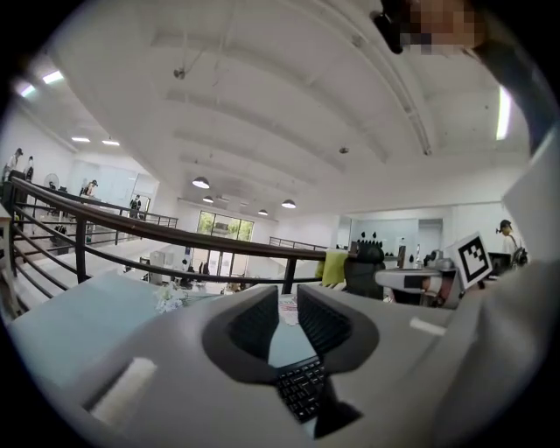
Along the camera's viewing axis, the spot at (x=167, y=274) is 53 centimetres out.
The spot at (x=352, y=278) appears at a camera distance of 93 centimetres.
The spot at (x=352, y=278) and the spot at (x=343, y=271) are 9 centimetres apart.
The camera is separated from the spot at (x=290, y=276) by 87 centimetres.
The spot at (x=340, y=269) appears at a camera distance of 100 centimetres.
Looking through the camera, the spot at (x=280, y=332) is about 37 centimetres away.
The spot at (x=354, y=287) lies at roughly 90 centimetres from the camera.
